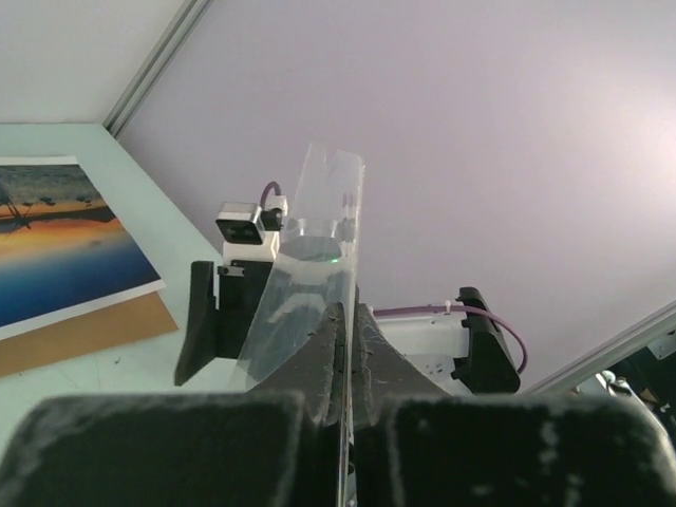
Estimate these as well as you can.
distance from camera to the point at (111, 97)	38 inches.
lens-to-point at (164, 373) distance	28 inches.
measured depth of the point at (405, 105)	33 inches.
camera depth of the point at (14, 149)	30 inches.
